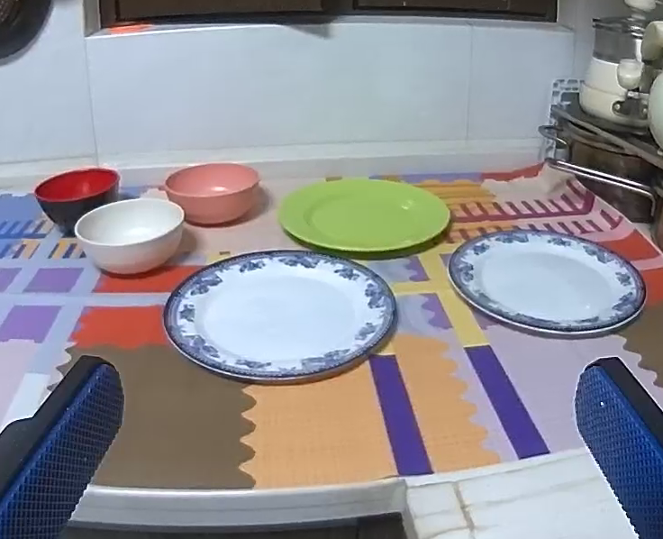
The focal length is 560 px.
Tell me how far into the scene the patchwork mat at column 161, row 413 sits, measured from the camera. Answer in mm.
396 mm
What's the z-distance of the desk at column 531, row 531 from the camera, in mm?
298 mm
Find the depth of the larger blue-rimmed plate at column 280, row 314. Answer in mm.
515 mm
Can you measure the desk at column 531, row 531 to the green plate at column 364, row 214, in mm?
471 mm
Does the smaller blue-rimmed plate at column 546, row 280 sit beyond the 1000 mm mark from the camera?
no
depth of the green plate at column 364, row 214
Answer in mm.
701 mm
What's the range from the camera to the surface at column 531, row 528, in mm?
300 mm
